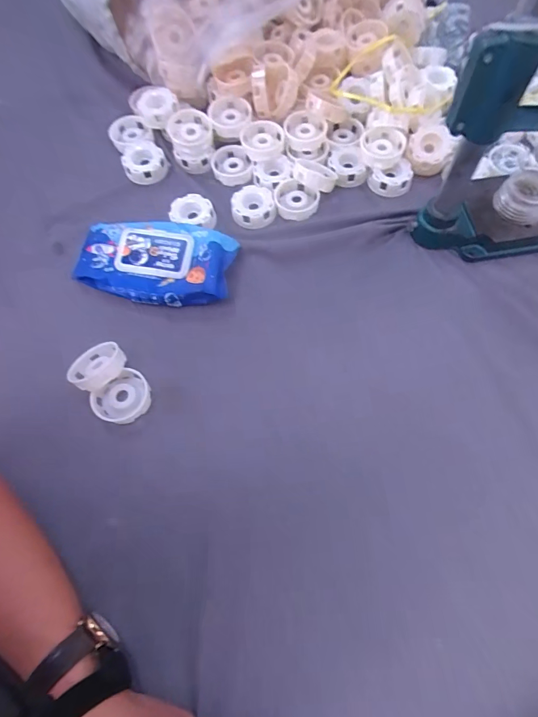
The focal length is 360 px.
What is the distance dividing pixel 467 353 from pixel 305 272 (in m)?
0.232

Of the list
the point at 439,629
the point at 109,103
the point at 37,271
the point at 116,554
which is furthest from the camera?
the point at 109,103

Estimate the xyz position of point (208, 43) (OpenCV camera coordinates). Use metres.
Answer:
(-0.083, -0.451, 0.563)

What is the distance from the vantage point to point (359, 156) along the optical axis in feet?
1.802

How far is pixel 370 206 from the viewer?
0.524 metres

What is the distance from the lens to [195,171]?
1.879ft

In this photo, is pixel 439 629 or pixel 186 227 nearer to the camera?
pixel 439 629

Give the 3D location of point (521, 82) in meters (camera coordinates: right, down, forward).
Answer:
(0.226, -0.243, 0.321)

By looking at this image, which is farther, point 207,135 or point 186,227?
point 207,135

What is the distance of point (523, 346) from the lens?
16.61 inches

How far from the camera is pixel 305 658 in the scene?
1.035 ft

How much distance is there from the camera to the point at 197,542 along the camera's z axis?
379 millimetres

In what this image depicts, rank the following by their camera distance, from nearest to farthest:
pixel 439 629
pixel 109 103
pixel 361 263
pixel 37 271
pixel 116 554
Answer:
pixel 439 629 → pixel 116 554 → pixel 361 263 → pixel 37 271 → pixel 109 103

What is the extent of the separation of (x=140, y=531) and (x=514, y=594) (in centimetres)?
37.6

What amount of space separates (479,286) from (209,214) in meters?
0.386

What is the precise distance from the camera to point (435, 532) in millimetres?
344

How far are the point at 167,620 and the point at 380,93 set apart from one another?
2.495 feet

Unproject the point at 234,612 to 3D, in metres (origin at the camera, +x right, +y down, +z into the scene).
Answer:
(-0.034, 0.260, 0.345)

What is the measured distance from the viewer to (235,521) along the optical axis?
15.24 inches

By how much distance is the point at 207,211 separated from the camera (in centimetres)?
53.2

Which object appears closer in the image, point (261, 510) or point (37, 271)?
point (261, 510)

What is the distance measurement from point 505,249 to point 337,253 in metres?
0.226

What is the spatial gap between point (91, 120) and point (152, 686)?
2.531 feet
